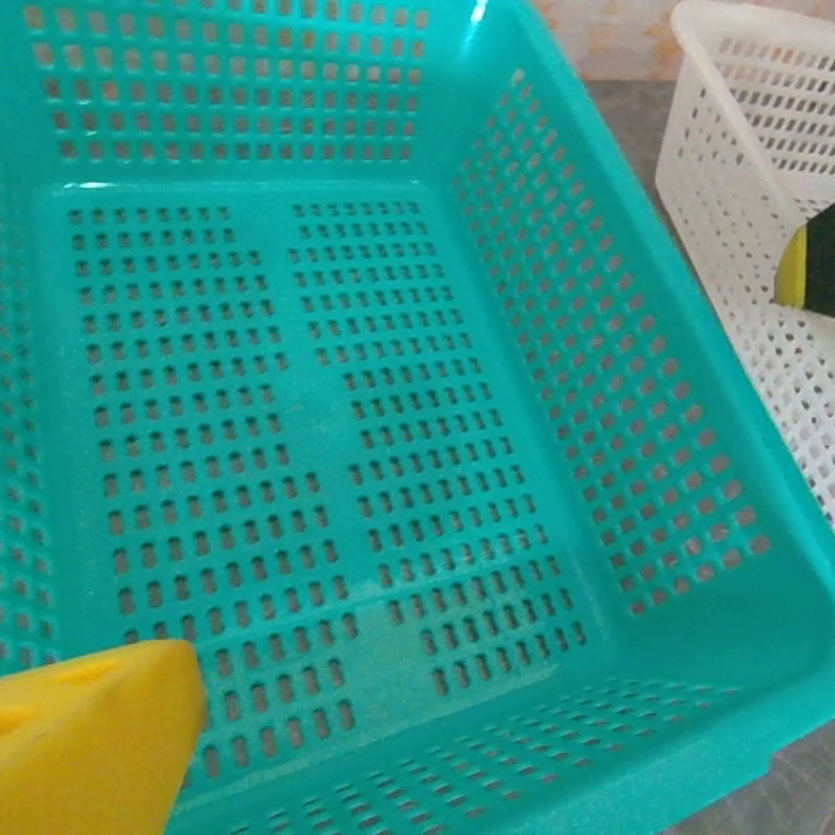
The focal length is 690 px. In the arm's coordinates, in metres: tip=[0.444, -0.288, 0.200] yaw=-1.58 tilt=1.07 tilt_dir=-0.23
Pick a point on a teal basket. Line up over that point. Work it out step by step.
Teal basket: pixel (366, 400)
Going straight down, the gripper lands at: (359, 780)
Offset right in the picture ≈ -0.014 m
Offset up in the picture ≈ 0.154 m
Picture right, in the arm's axes = (cos(yaw), sin(yaw)) = (cos(-1.58), sin(-1.58)) = (-0.009, -1.000)
Picture up, in the arm's axes = (-sin(yaw), cos(yaw)) = (1.000, -0.009)
Move = offset right · picture right + offset up · picture up = -0.014 · (-0.009, -1.000) + 0.154 · (1.000, -0.009) = (0.154, 0.013) m
Target = tip + move = (0.444, -0.288) + (0.154, 0.013) = (0.598, -0.275) m
Distance to move = √(0.154² + 0.013²) = 0.155 m
Already lined up (within 0.02 m)? 0.155 ≥ 0.02, so no
